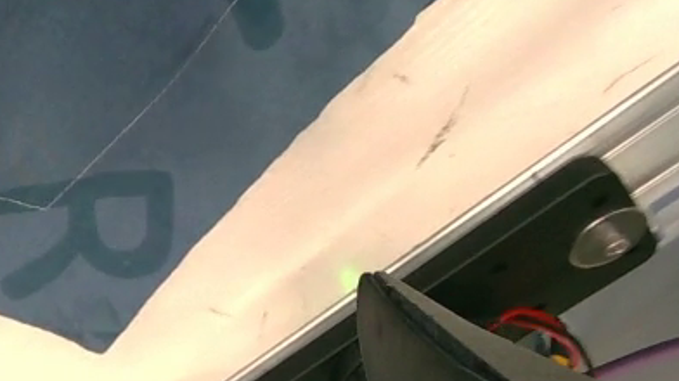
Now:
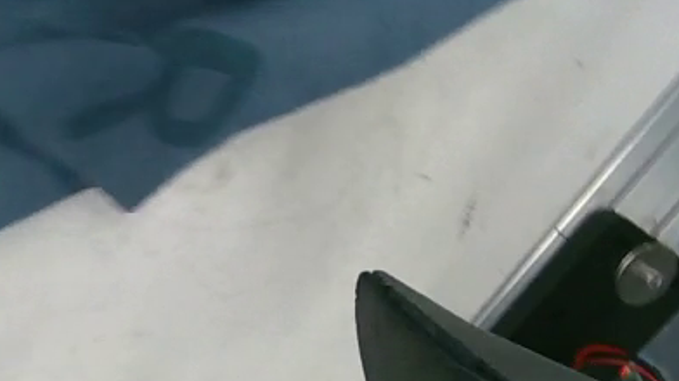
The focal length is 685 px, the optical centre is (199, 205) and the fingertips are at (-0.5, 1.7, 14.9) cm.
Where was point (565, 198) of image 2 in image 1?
[557, 134]
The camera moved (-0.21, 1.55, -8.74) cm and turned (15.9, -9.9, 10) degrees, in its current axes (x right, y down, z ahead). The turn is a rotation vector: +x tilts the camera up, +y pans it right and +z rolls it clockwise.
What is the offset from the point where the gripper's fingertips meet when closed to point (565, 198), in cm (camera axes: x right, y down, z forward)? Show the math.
Same point in image 1: (557, 134)
Lens distortion: small
Corrected for the turn = (557, 134) rotated by (-15.9, 9.9, -10) degrees = (719, 248)
Parallax in x = 719 - 565 = 154 px
Pixels from centre = 719 - 199 = 520 px
Depth = (focal length × move right - pixels from centre × move ahead) / parallax = (685 × (-0.21) - 520 × (-8.74)) / 154 = (-143.85 - (-4544.8)) / 154 = 4400.95 / 154 = 28.6 cm
Right of the camera = (x - centre x) × depth / focal length = (565 - 199) × 28.6 / 685 = 15.3 cm
Down from the camera = (y - centre y) × depth / focal length = (198 - 205) × 28.6 / 685 = -0.3 cm
From the fingertips = (right, down, depth) - fingertips = (15.3, -0.3, 28.6) - (-0.5, 1.7, 14.9) = (15.8, -2.0, 13.7) cm
Between the fingers? no
